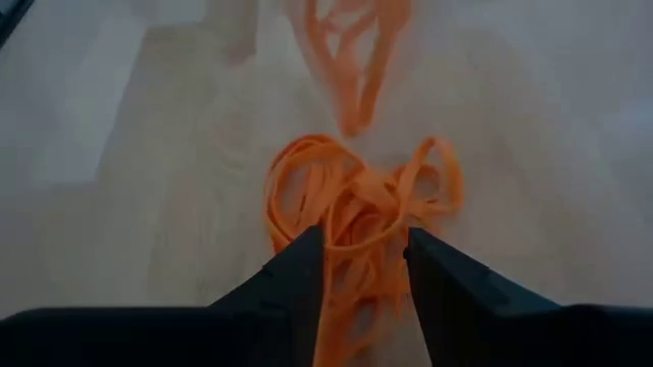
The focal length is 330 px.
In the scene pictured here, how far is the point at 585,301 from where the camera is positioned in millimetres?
122

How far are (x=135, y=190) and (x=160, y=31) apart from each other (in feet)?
0.47

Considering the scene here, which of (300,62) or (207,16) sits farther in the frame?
(207,16)

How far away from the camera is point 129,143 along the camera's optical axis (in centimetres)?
18.9

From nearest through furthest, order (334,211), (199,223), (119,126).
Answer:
(334,211) → (199,223) → (119,126)

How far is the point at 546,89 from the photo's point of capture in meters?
0.18

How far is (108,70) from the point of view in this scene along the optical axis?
0.746 ft

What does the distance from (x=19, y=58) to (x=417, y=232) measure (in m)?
0.32

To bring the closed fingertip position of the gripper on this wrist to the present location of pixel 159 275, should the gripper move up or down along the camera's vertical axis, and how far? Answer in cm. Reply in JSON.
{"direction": "down", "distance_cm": 2.2}

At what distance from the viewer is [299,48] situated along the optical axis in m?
0.22

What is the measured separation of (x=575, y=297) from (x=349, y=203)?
0.09m

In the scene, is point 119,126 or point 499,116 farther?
point 119,126

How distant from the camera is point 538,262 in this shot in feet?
0.43

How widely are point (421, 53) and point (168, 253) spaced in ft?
0.59

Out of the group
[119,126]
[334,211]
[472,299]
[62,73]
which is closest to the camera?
[472,299]

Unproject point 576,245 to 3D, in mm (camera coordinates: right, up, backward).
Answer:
(100, -25, -133)

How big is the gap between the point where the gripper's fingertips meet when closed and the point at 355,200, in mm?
32

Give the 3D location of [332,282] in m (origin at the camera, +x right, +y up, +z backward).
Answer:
(0.001, -0.037, -0.126)

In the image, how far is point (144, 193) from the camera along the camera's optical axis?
0.17m

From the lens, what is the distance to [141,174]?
176mm

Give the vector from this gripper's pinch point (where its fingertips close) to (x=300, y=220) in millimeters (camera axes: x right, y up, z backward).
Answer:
(-23, 3, -33)

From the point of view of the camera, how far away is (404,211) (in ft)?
0.43

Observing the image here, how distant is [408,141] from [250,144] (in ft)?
0.28

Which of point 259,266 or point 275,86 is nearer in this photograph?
point 259,266

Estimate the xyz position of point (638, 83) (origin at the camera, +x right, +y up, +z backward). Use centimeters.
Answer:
(16.4, 5.4, -17.4)

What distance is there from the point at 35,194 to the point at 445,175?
0.21 meters

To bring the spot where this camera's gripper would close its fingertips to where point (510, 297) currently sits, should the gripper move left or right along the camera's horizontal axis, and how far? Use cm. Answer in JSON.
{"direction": "right", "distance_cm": 2.3}
